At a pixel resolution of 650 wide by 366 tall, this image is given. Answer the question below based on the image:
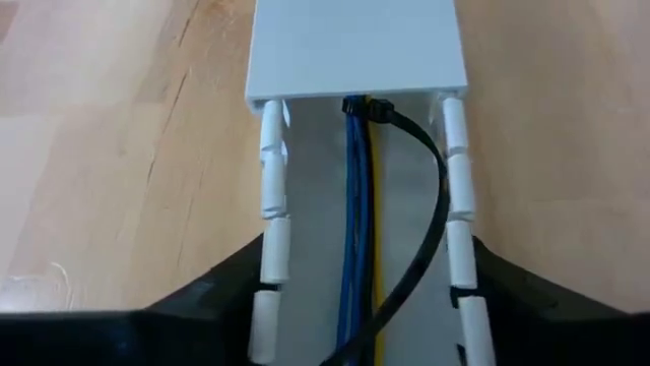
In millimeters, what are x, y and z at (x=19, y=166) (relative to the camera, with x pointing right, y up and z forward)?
(-114, 7, 120)

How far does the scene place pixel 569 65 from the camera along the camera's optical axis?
4.51 inches

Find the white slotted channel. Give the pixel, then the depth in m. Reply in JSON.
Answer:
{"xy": [272, 192], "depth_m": 0.082}

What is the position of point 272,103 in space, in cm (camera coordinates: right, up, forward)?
(-1.5, 2.2, 8.9)

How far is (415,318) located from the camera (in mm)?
104

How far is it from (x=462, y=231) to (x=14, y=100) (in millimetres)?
172

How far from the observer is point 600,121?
10.7 cm

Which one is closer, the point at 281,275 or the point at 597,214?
the point at 281,275

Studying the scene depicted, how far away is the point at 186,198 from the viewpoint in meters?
0.113

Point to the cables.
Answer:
(355, 214)

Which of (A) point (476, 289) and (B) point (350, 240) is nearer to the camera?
(A) point (476, 289)

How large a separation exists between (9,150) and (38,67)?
3.9 centimetres

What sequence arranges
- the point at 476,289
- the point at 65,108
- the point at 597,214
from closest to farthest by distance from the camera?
the point at 476,289 < the point at 597,214 < the point at 65,108

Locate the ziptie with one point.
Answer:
(442, 205)

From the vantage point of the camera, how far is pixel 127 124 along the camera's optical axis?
0.124m

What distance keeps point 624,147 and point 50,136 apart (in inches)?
7.95

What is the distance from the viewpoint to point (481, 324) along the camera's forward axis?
0.069 metres

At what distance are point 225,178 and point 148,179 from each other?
1.10 inches

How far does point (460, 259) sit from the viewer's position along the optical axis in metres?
0.075

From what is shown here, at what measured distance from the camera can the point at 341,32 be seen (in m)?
0.092
